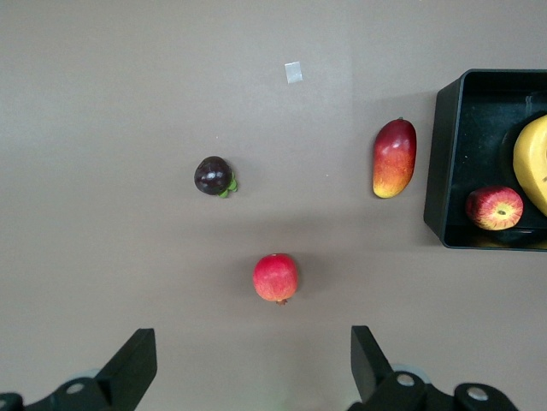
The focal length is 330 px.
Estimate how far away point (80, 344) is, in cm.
65.6
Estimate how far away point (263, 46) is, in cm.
52.0
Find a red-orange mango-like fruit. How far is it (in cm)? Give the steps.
Pixel: (393, 157)
Opposite edges: (393, 196), (395, 119)
Span in the image = √((395 − 393)² + (196 − 119)²) = 77 px
True span ≈ 11.8 cm
Distance = focal length × true span / span in the image = 330 × 11.8 / 77 = 50.6 cm
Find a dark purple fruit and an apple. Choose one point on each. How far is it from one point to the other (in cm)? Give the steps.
Dark purple fruit: at (212, 175), depth ≈ 51.3 cm
Apple: at (495, 208), depth ≈ 48.6 cm
Gap in the image plane ≈ 42.6 cm
Depth gap = 51.3 − 48.6 = 2.7 cm
Total distance = √(gap in the image plane² + depth gap²) = √(42.6² + 2.7²) = 42.7 cm
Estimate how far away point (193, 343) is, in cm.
63.8
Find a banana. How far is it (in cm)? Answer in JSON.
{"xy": [532, 157], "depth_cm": 49.3}
